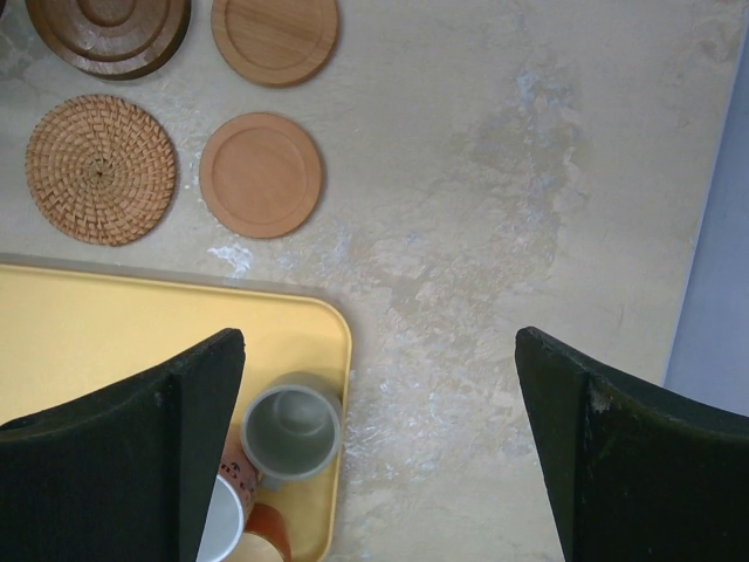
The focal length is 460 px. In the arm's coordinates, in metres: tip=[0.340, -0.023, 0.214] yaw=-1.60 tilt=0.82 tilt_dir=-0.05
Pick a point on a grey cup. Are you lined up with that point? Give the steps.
Grey cup: pixel (293, 422)
Where the gripper would land if lowered straight down: (374, 289)
Error right in the image ≈ -0.063 m
Error up in the image ≈ -0.101 m
Image right, in the arm's axes = (cos(yaw), sin(yaw)) = (cos(-1.60), sin(-1.60)) = (-0.029, -1.000)
Image up, in the arm's axes = (-sin(yaw), cos(yaw)) = (1.000, -0.029)
Move = error right × image right + error up × image up = -0.063 × (-0.029, -1.000) + (-0.101) × (1.000, -0.029) = (-0.099, 0.066) m
Target = tip + move = (0.340, -0.023) + (-0.099, 0.066) = (0.241, 0.043) m
Distance to move = √((-0.099)² + 0.066²) = 0.119 m
Lined up (within 0.02 m)? 0.119 ≥ 0.02, so no
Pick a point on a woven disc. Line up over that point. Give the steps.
Woven disc: pixel (100, 157)
Where the gripper would land if lowered straight down: (374, 289)
Error right in the image ≈ -0.200 m
Error up in the image ≈ 0.098 m
Image right, in the arm's axes = (cos(yaw), sin(yaw)) = (cos(-1.60), sin(-1.60)) = (-0.029, -1.000)
Image up, in the arm's axes = (-sin(yaw), cos(yaw)) = (1.000, -0.029)
Move = error right × image right + error up × image up = -0.200 × (-0.029, -1.000) + 0.098 × (1.000, -0.029) = (0.104, 0.197) m
Target = tip + move = (0.340, -0.023) + (0.104, 0.197) = (0.444, 0.174) m
Distance to move = √(0.104² + 0.197²) = 0.223 m
Already lined up (within 0.02 m)? 0.223 ≥ 0.02, so no
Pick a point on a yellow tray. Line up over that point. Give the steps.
Yellow tray: pixel (78, 333)
Where the gripper would land if lowered straight down: (374, 289)
Error right in the image ≈ -0.225 m
Error up in the image ≈ -0.032 m
Image right, in the arm's axes = (cos(yaw), sin(yaw)) = (cos(-1.60), sin(-1.60)) = (-0.029, -1.000)
Image up, in the arm's axes = (-sin(yaw), cos(yaw)) = (1.000, -0.029)
Move = error right × image right + error up × image up = -0.225 × (-0.029, -1.000) + (-0.032) × (1.000, -0.029) = (-0.025, 0.226) m
Target = tip + move = (0.340, -0.023) + (-0.025, 0.226) = (0.315, 0.203) m
Distance to move = √((-0.025)² + 0.226²) = 0.227 m
Already lined up (within 0.02 m)? 0.227 ≥ 0.02, so no
